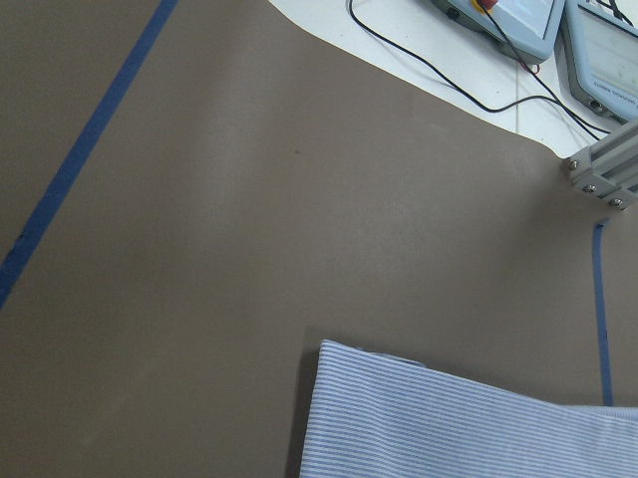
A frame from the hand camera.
Is the spot at pixel 547,284 nearer to the point the photo was taken from than the spot at pixel 141,313? no
How much distance separates the camera from the spot at pixel 79,372? (Unit: m) Roughly is fine. 0.22 metres
Please report the distance between the lens and the spot at pixel 307,64. (Unit: m) Roughly is fine. 0.36 metres
Please give distance of the spot at pixel 547,284 from the spot at pixel 327,207. (Unit: m) Roughly is fine. 0.19 metres
From this vantage point, how far off is the spot at pixel 327,207? (Unit: m) Roughly is fine. 0.32 metres
